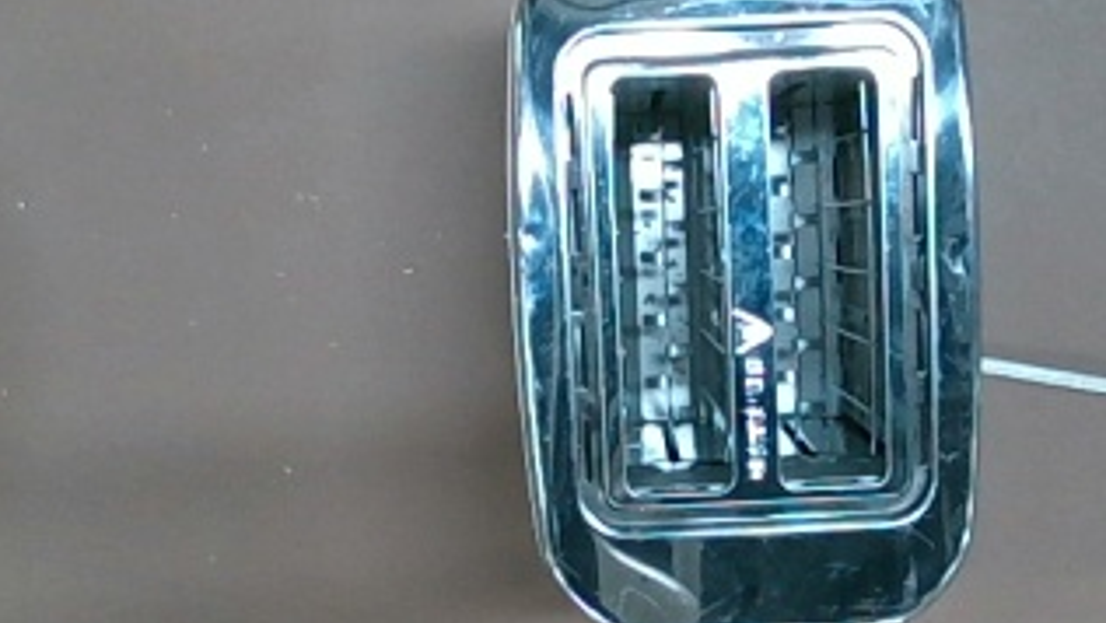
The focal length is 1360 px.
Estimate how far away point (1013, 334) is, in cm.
62.9
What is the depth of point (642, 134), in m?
0.505
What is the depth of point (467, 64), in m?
0.618
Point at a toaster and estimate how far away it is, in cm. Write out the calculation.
Position in the image: (743, 271)
Endpoints: (511, 293), (978, 253)
Size in the image = sqrt((978 - 511)**2 + (293 - 253)**2) = 469 px
True size ~ 15.5 cm
Depth = focal length * true size / size in the image = 1360 * 15.5 / 469 = 44.9 cm
